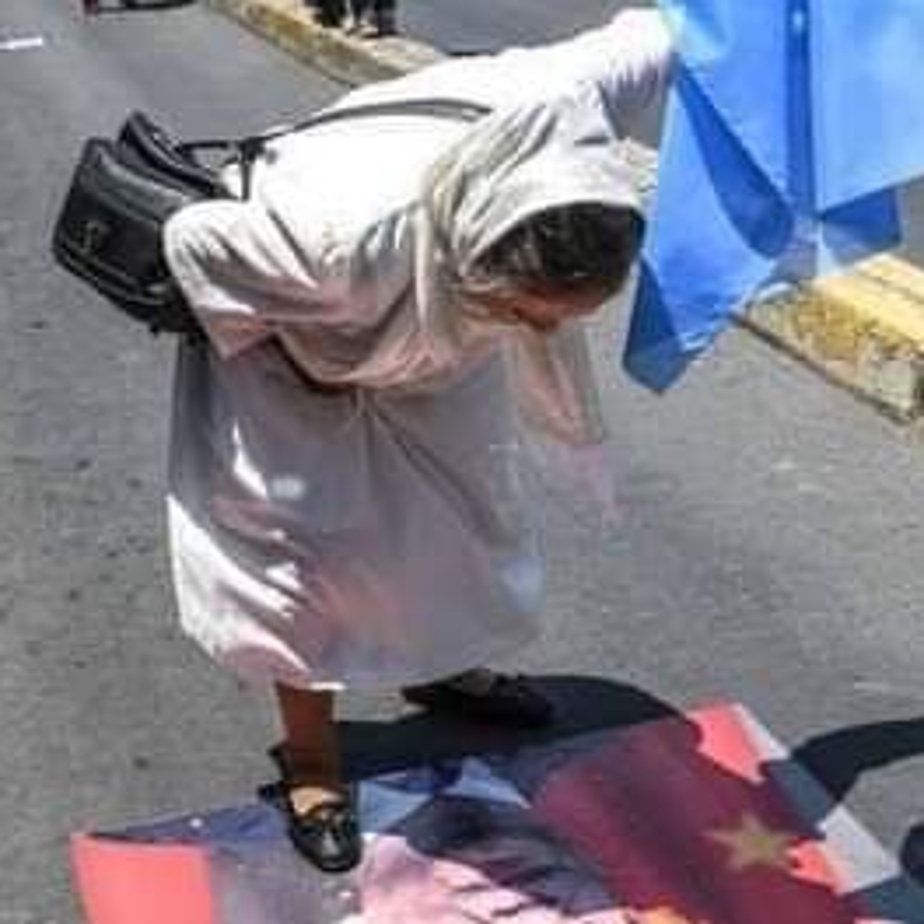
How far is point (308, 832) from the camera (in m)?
2.86
